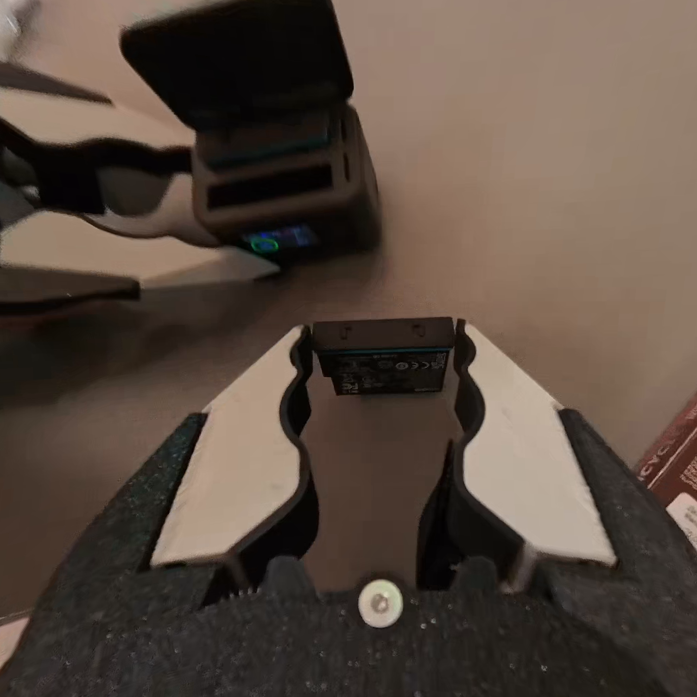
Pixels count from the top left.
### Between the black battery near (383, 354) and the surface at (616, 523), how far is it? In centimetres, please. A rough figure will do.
10 cm

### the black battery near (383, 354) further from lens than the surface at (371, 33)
no

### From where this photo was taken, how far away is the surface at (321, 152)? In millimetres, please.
159 mm

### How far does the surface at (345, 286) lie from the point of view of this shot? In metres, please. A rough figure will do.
0.20 m

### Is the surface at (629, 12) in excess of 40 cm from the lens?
no

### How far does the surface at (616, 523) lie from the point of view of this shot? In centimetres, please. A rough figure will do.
6 cm

